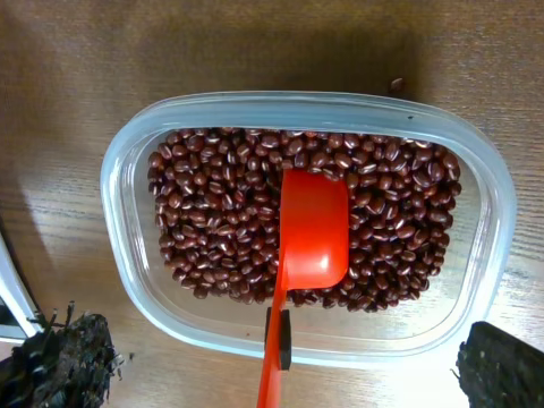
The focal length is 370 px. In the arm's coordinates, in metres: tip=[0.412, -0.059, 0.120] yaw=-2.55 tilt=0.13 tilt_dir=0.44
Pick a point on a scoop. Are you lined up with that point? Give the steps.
Scoop: at (313, 207)
Where the gripper would land: (312, 229)
Gap right in the image ≈ -0.001 m
Gap up in the image ≈ 0.006 m
Image right, in the arm's axes = (cos(yaw), sin(yaw)) = (cos(-2.55), sin(-2.55)) = (-0.830, -0.558)
Image up, in the arm's axes = (-sin(yaw), cos(yaw)) = (0.558, -0.830)
Move = gap right × image right + gap up × image up = -0.001 × (-0.830, -0.558) + 0.006 × (0.558, -0.830) = (0.004, -0.004) m
New position = tip + move = (0.412, -0.059) + (0.004, -0.004) = (0.416, -0.063) m
Distance to move = √(0.004² + (-0.004)²) = 0.006 m
Lined up (within 0.02 m)? 0.006 < 0.02, so yes
